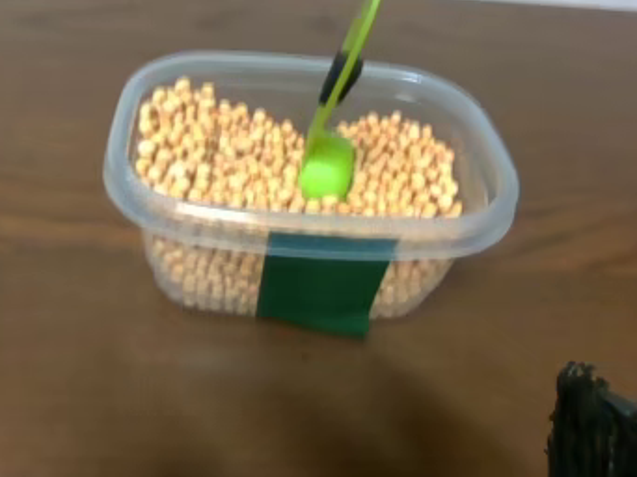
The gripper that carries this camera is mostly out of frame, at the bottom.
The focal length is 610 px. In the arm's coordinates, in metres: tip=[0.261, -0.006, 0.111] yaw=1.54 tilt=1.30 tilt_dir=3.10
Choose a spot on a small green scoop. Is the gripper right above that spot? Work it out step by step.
Small green scoop: at (326, 170)
Going straight down, the gripper lands: below the image
Error right in the image: about 0.040 m
Error up in the image: about 0.163 m
Image right, in the arm's axes = (cos(yaw), sin(yaw)) = (cos(1.54), sin(1.54)) = (0.031, 1.000)
Image up, in the arm's axes = (-sin(yaw), cos(yaw)) = (-1.000, 0.031)
Move = error right * image right + error up * image up = 0.040 * (0.031, 1.000) + 0.163 * (-1.000, 0.031) = (-0.162, 0.045) m
New position = tip + move = (0.261, -0.006) + (-0.162, 0.045) = (0.099, 0.039) m
Length of the move = sqrt((-0.162)^2 + 0.045^2) = 0.168 m
Lined up (within 0.02 m)? 0.168 >= 0.02, so no
